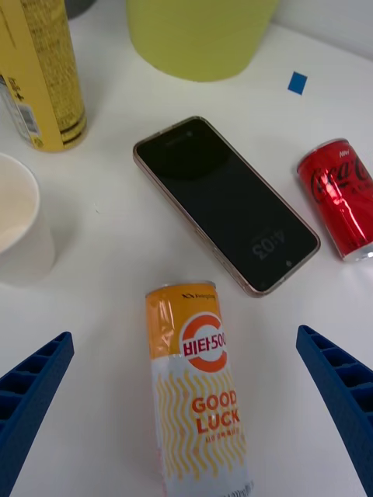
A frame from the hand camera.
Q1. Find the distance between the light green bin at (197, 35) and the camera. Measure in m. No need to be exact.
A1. 0.30

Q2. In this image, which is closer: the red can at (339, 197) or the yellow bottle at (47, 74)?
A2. yellow bottle

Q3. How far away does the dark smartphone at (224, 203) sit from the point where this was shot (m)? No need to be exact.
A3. 0.24

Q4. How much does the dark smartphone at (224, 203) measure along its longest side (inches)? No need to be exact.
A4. 6

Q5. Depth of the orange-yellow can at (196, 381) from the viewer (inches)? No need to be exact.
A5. 7

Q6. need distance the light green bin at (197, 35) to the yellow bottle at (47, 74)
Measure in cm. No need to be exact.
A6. 17

